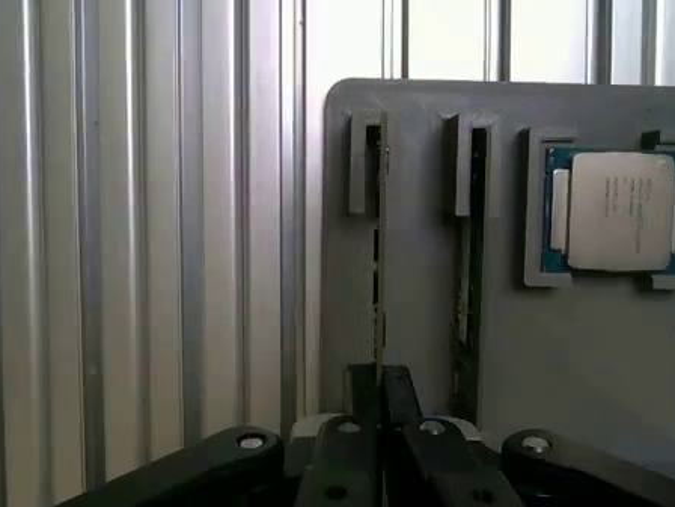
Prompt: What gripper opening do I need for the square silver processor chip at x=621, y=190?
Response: I'd estimate 3.7 cm.

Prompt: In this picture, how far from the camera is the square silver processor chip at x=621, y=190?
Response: Depth: 20.9 cm.

